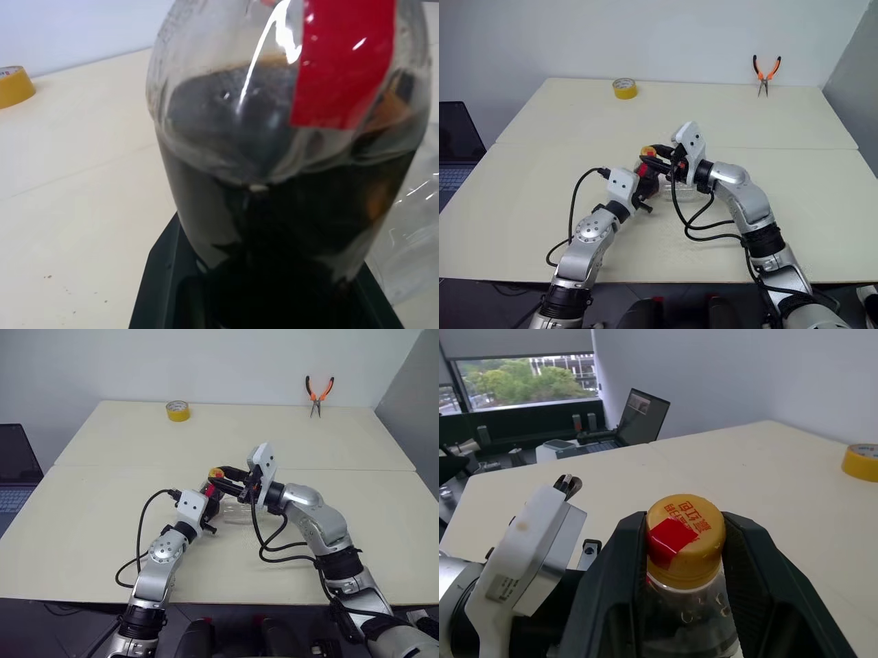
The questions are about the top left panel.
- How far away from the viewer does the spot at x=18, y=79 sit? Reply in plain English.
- Measured from the camera, the spot at x=18, y=79 is 411 mm away.
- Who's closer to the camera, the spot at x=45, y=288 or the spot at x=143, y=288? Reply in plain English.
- Of the spot at x=45, y=288 and the spot at x=143, y=288, the lower depth value goes to the spot at x=143, y=288.
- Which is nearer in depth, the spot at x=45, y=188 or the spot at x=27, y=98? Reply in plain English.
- Of the spot at x=45, y=188 and the spot at x=27, y=98, the lower depth value goes to the spot at x=45, y=188.
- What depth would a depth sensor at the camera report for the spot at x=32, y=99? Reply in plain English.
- The spot at x=32, y=99 sits 435 mm from the camera.
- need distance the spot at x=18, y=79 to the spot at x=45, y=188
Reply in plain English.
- Taking depth into account, the spot at x=18, y=79 and the spot at x=45, y=188 are 275 mm apart.
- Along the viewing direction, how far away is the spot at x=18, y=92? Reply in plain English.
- The distance between the lens and the spot at x=18, y=92 is 415 mm.
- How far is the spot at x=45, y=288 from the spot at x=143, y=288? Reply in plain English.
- The vector from the spot at x=45, y=288 to the spot at x=143, y=288 has a length of 139 mm.
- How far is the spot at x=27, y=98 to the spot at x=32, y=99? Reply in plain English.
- Between the spot at x=27, y=98 and the spot at x=32, y=99, the distance is 8 mm.
